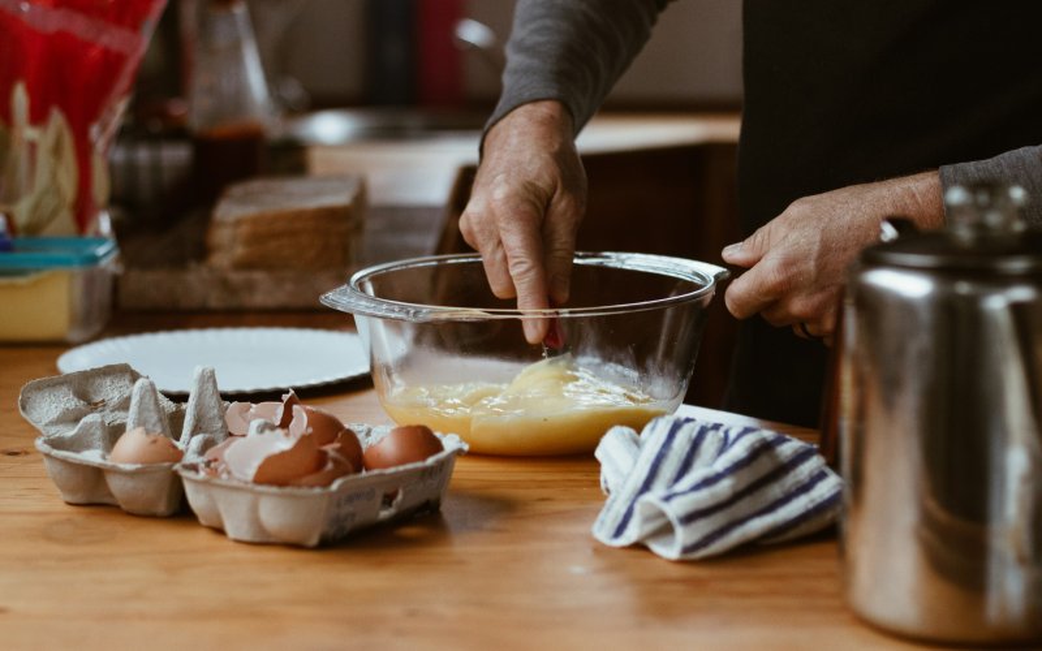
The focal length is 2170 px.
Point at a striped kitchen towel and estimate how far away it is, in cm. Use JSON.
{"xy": [710, 488], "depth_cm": 118.0}
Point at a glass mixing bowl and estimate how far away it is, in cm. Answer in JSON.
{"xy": [517, 378], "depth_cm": 144.1}
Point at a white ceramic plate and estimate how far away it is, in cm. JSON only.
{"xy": [232, 357], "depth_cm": 174.0}
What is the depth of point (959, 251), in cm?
102.5
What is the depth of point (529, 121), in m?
1.682
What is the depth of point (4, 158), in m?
1.861
